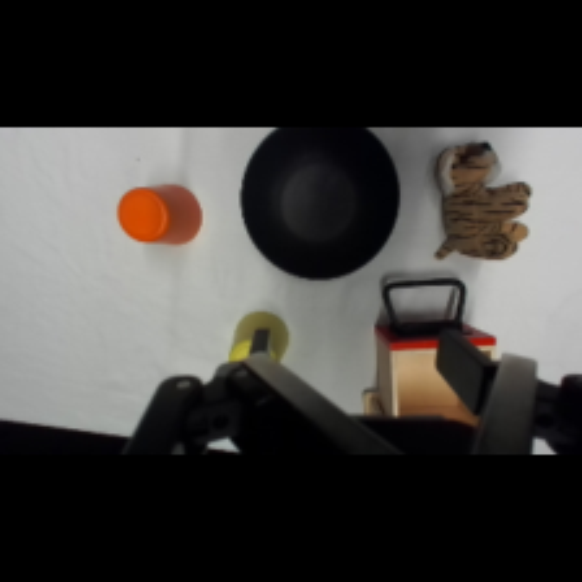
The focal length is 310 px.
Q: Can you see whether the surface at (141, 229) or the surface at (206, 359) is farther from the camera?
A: The surface at (206, 359)
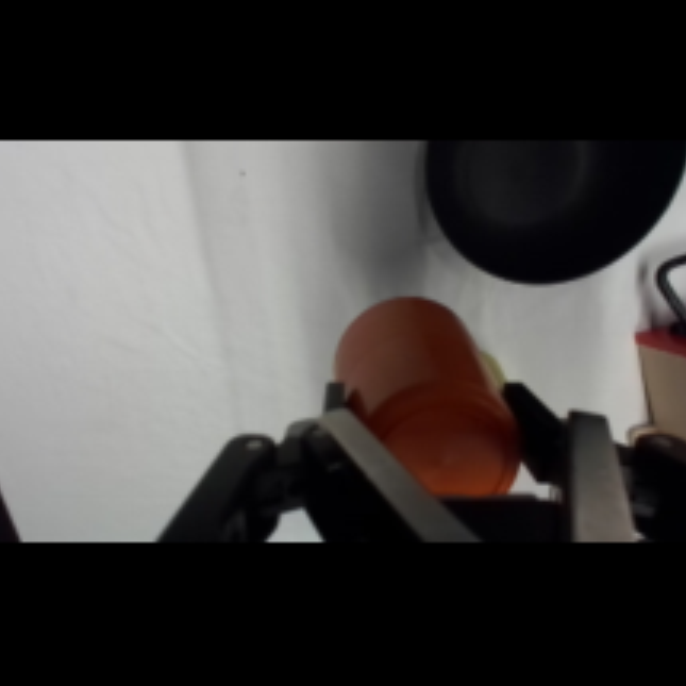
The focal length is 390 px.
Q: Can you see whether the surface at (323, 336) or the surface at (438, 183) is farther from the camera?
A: The surface at (323, 336)
